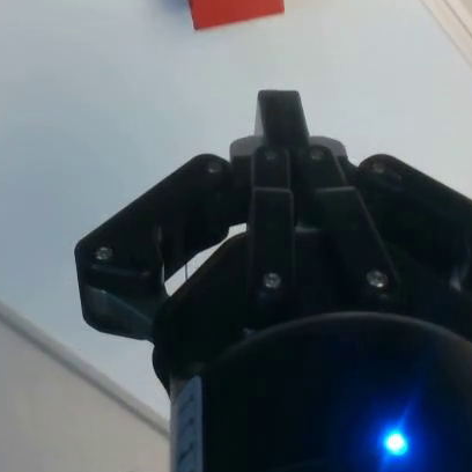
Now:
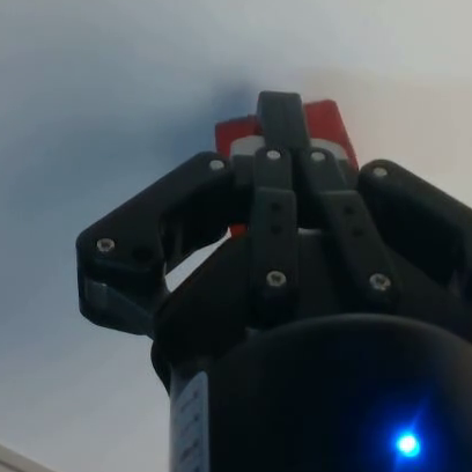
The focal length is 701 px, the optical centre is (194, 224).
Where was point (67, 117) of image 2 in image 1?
[72, 10]
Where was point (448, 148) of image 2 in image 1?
[336, 33]
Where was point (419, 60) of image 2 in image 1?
out of view
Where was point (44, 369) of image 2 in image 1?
[56, 235]
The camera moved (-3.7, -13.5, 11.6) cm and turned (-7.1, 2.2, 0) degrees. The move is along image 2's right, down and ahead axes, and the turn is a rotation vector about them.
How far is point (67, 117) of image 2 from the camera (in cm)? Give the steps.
Same point in image 1: (72, 10)
Lens distortion: small
Corrected for the turn = (72, 10) rotated by (7.1, -2.2, 0) degrees = (37, -91)
Disparity in y = -91 − 117 = -208 px
Pixels from centre = -91 − 224 = -315 px
Depth = (focal length × move down − pixels from centre × move ahead) ÷ disparity = (701 × (-13.5) − (-315) × 11.6) ÷ (-208) = (-9463.5 − (-3654)) ÷ (-208) = -5809.5 ÷ (-208) = 27.9 cm
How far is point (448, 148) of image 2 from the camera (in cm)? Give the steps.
Same point in image 1: (336, 33)
Lens distortion: small
Corrected for the turn = (336, 33) rotated by (7.1, -2.2, 0) degrees = (314, -62)
Disparity in y = -62 − 148 = -210 px
Pixels from centre = -62 − 224 = -286 px
Depth = (focal length × move down − pixels from centre × move ahead) ÷ disparity = (701 × (-13.5) − (-286) × 11.6) ÷ (-210) = (-9463.5 − (-3317.6)) ÷ (-210) = -6145.9 ÷ (-210) = 29.3 cm
